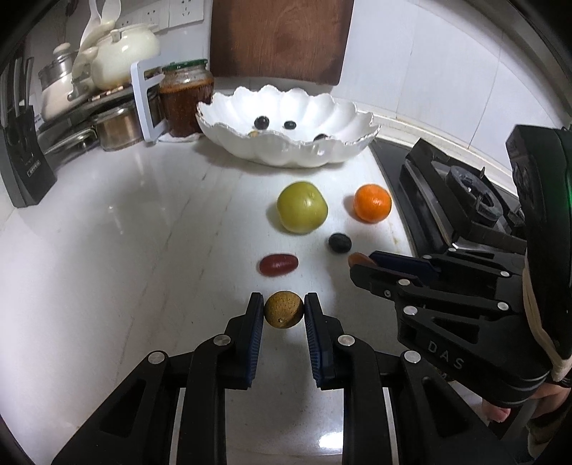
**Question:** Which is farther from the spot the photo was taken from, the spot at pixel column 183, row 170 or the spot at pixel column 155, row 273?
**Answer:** spot at pixel column 183, row 170

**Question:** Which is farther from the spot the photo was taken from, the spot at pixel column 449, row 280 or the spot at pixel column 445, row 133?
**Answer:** spot at pixel column 445, row 133

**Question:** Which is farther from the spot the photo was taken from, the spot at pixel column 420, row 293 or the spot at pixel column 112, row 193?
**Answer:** spot at pixel column 112, row 193

